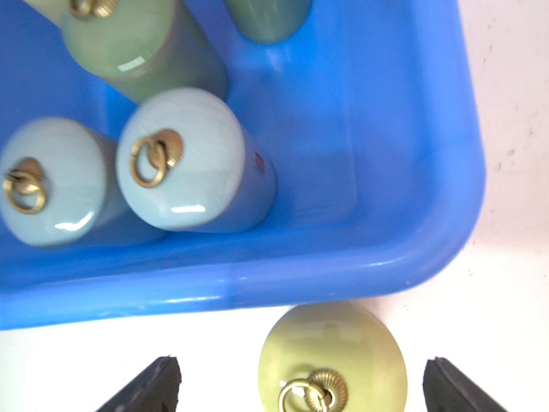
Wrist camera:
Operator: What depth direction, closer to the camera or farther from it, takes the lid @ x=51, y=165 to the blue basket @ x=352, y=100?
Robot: Farther.
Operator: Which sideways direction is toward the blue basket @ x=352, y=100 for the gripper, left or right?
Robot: Right.
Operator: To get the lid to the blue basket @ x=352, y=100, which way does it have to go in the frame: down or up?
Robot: Up.
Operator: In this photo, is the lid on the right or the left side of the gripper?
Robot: Left.
